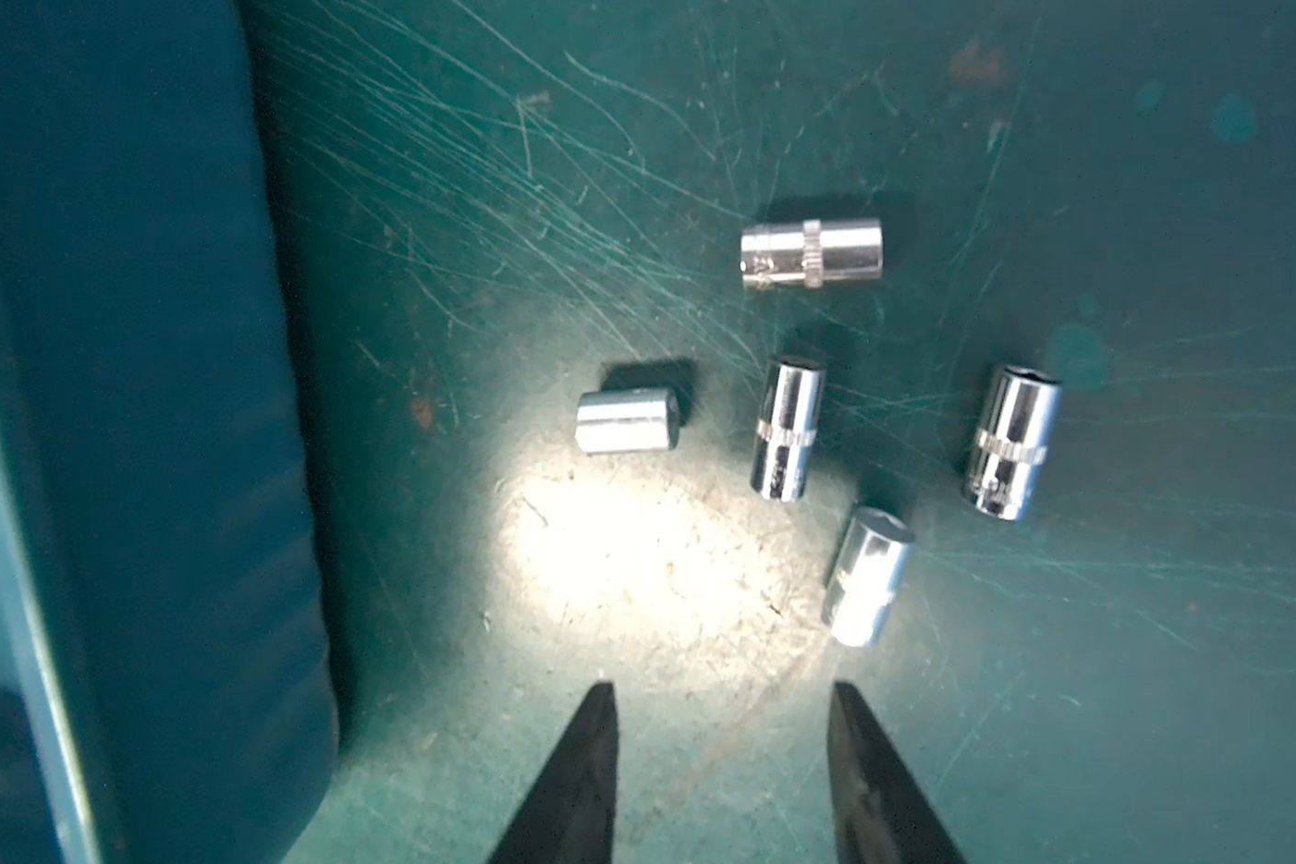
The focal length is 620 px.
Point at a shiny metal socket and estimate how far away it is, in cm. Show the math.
Location: (1013, 432)
Edges: (988, 514), (1033, 372)
Apparent size = sqrt((1033 - 988)**2 + (514 - 372)**2) = 149 px
Actual size ~ 2.7 cm
Depth = focal length * actual size / apparent size = 620 * 2.7 / 149 = 11.2 cm
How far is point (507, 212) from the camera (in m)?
0.133
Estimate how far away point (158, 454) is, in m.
0.104
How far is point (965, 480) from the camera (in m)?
0.127
